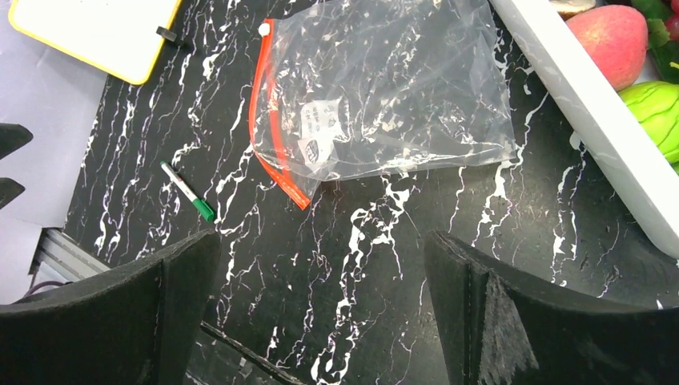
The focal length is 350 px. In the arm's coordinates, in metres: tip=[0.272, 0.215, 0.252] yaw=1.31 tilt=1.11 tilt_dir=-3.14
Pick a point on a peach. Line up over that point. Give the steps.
Peach: at (609, 28)
Where the gripper would land: (432, 247)
Offset right in the image: about 0.152 m
Offset up in the image: about 0.155 m
Image right, in the arm's axes = (cos(yaw), sin(yaw)) = (cos(1.31), sin(1.31)) = (0.258, 0.966)
Image up, in the arm's axes = (-sin(yaw), cos(yaw)) = (-0.966, 0.258)
Move = offset right * image right + offset up * image up = 0.152 * (0.258, 0.966) + 0.155 * (-0.966, 0.258) = (-0.111, 0.187) m
Target = tip + move = (0.272, 0.215) + (-0.111, 0.187) = (0.161, 0.402) m
Length of the move = sqrt((-0.111)^2 + 0.187^2) = 0.217 m
Lined up to begin with (within 0.02 m)? 0.217 >= 0.02, so no
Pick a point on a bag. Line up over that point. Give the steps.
Bag: at (380, 98)
Where the gripper would land: (432, 247)
Offset right in the image: about -0.049 m
Offset up in the image: about 0.172 m
Image right, in the arm's axes = (cos(yaw), sin(yaw)) = (cos(1.31), sin(1.31)) = (0.258, 0.966)
Image up, in the arm's axes = (-sin(yaw), cos(yaw)) = (-0.966, 0.258)
Move = offset right * image right + offset up * image up = -0.049 * (0.258, 0.966) + 0.172 * (-0.966, 0.258) = (-0.179, -0.003) m
Target = tip + move = (0.272, 0.215) + (-0.179, -0.003) = (0.093, 0.212) m
Length of the move = sqrt((-0.179)^2 + (-0.003)^2) = 0.179 m
Lined up to begin with (within 0.02 m)? 0.179 >= 0.02, so no
